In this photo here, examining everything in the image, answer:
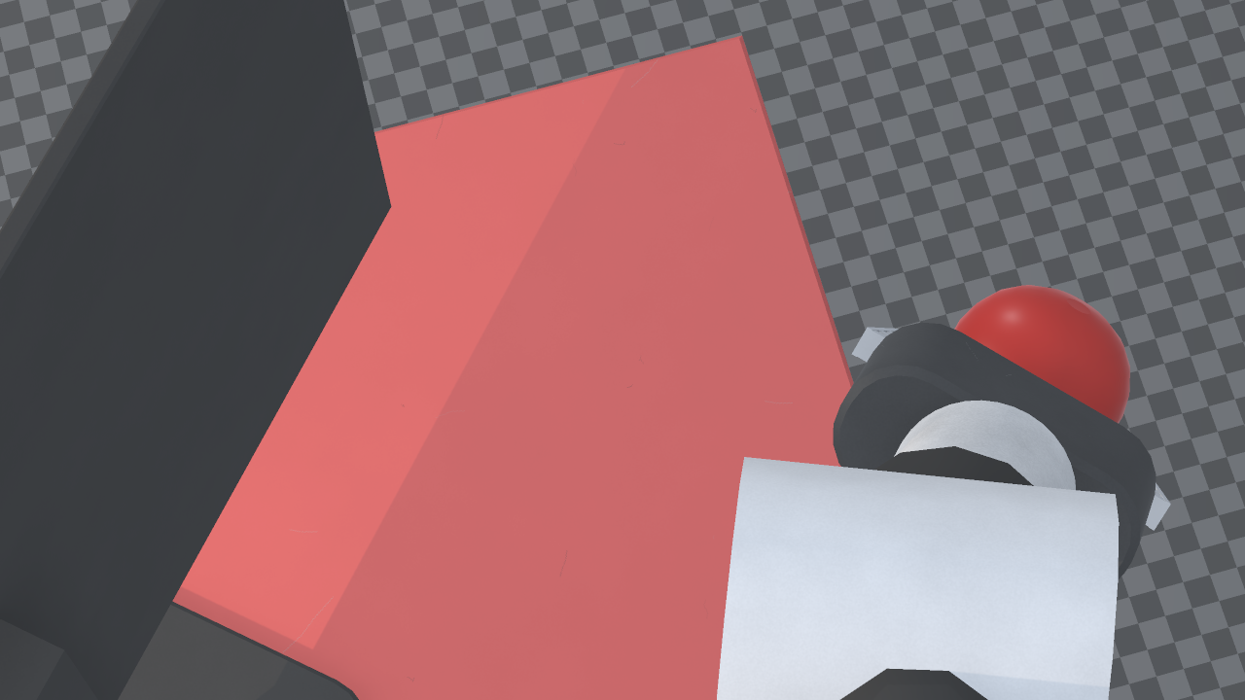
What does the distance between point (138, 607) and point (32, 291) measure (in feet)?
0.921

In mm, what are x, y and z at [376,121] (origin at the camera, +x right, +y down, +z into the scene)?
(-172, -160, 2392)

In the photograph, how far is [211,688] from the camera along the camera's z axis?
1430mm

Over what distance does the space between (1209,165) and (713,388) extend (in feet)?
3.171

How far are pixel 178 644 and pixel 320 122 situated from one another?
0.278 metres

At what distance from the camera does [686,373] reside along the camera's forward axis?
4.869ft

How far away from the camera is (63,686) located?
1174 mm

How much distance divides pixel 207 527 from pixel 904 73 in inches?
44.43

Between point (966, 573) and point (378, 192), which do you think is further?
point (378, 192)

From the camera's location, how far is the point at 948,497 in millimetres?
1004

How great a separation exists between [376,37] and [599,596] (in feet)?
3.384

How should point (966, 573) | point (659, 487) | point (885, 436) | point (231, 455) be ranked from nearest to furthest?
point (966, 573) → point (885, 436) → point (231, 455) → point (659, 487)

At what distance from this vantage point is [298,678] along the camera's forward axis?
1.431 meters

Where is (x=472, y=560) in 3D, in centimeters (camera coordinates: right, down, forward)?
(-6.4, 9.0, 145.7)

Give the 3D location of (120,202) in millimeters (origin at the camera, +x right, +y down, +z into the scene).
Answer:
(-162, -48, 1102)

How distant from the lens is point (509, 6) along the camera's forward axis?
2.421 metres

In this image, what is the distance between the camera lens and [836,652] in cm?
97.7

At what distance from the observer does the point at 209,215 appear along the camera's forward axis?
1193 millimetres

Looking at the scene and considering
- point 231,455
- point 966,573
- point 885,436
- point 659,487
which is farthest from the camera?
point 659,487

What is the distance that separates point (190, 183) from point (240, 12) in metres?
0.064

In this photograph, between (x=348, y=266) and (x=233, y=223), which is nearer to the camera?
(x=233, y=223)

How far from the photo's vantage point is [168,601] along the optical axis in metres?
1.352

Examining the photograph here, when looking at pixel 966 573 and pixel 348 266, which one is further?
pixel 348 266
